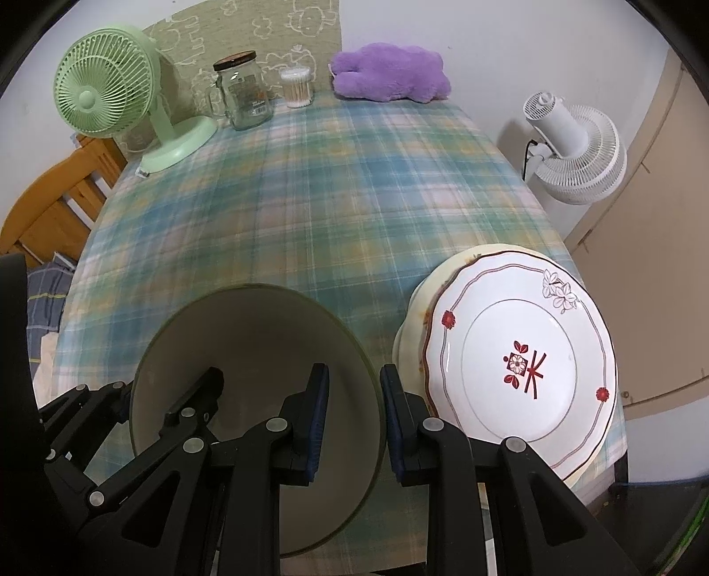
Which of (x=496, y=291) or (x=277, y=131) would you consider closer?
(x=496, y=291)

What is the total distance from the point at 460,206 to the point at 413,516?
0.308 metres

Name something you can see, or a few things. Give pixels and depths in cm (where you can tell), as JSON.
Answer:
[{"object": "bowl", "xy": [261, 345], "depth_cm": 14.1}, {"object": "white fan", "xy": [576, 150]}, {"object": "cream plate", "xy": [410, 327], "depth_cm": 17.6}]

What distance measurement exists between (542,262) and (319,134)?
0.346 m

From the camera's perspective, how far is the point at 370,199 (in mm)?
286

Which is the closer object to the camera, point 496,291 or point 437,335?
point 437,335

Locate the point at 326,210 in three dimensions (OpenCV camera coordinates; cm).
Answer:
(-2.8, -9.9, 28.0)

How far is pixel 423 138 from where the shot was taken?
34.4 cm

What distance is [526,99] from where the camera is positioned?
1.487ft

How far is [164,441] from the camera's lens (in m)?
0.080

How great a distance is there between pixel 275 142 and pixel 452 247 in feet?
0.989

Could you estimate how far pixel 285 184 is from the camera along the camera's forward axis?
302mm

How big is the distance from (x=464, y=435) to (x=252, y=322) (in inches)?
4.40

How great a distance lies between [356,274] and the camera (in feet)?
0.802

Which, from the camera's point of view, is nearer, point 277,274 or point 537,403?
point 537,403

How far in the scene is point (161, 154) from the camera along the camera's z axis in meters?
0.345

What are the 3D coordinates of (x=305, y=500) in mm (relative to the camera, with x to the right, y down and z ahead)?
(-24, 100, 110)

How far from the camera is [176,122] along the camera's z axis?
413 millimetres
